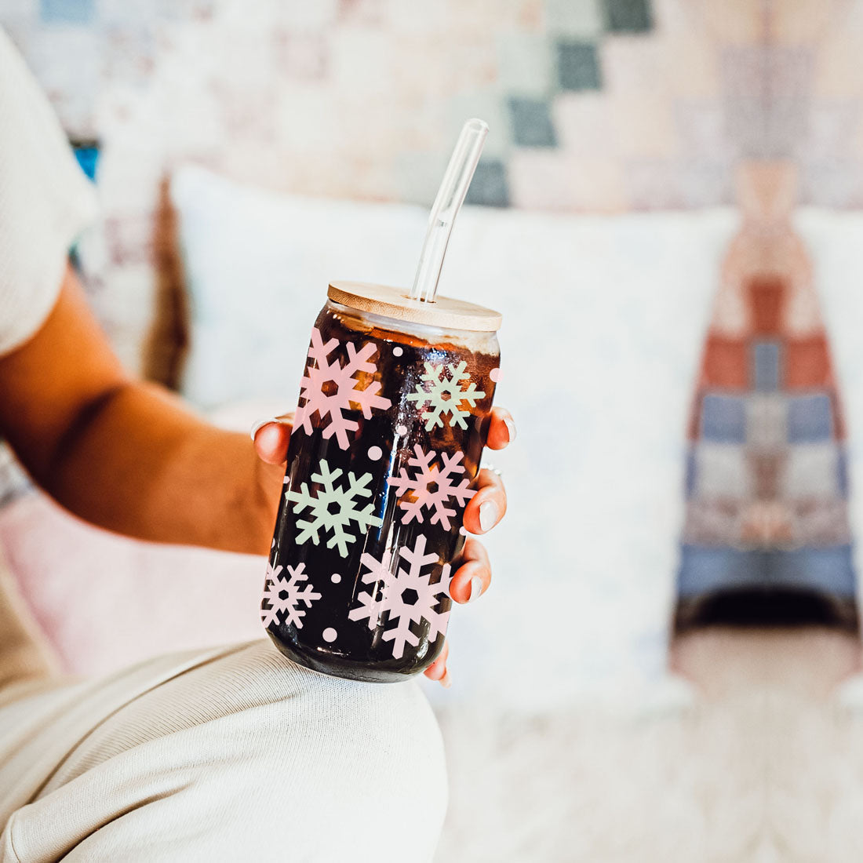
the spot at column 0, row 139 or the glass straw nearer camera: the glass straw
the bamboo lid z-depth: 19.8 inches
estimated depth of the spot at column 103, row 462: 28.8 inches
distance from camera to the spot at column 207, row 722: 21.3 inches
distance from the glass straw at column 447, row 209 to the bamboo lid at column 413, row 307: 2.1 inches
